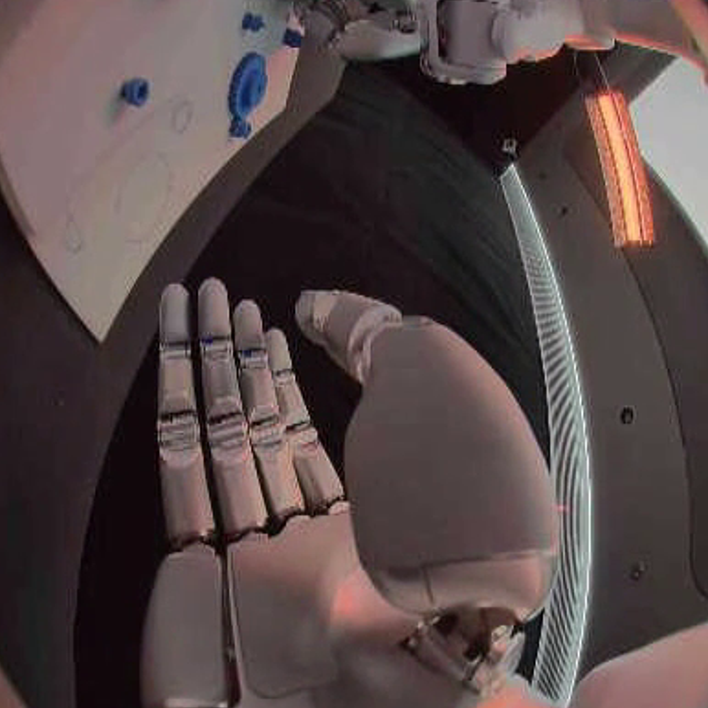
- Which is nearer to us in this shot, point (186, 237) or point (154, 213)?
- point (154, 213)
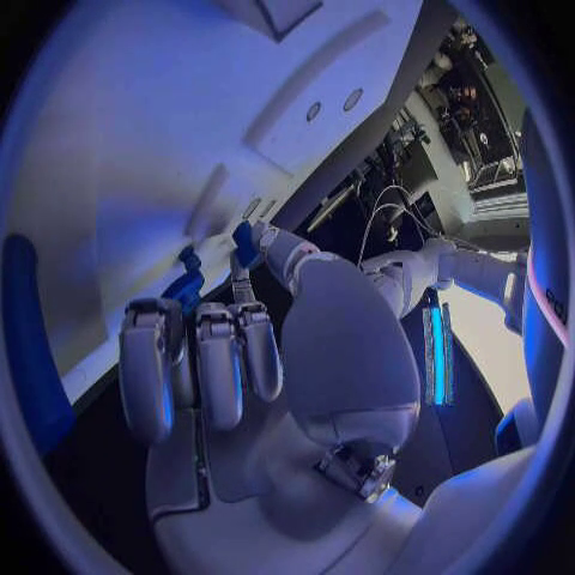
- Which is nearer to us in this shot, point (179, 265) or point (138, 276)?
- point (138, 276)
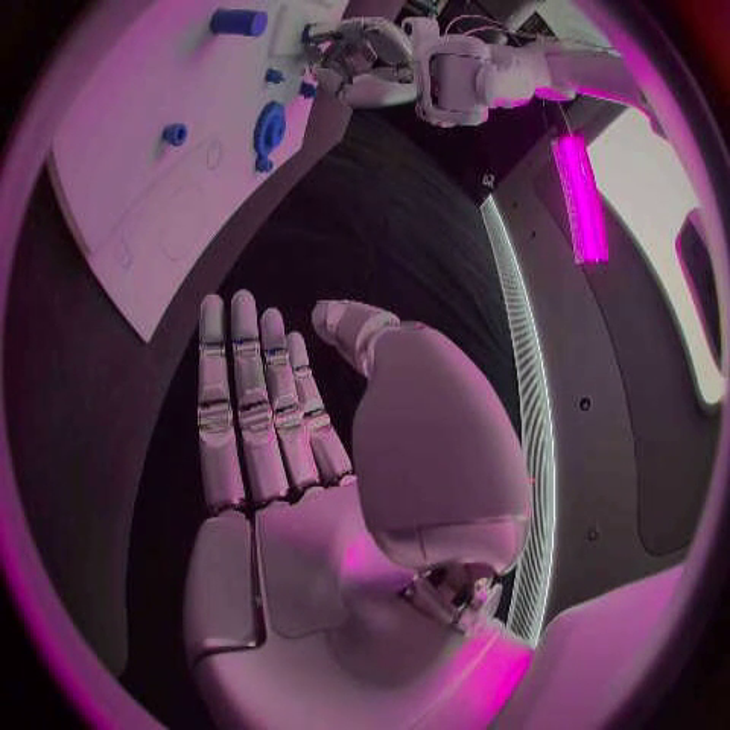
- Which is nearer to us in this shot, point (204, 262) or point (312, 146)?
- point (204, 262)
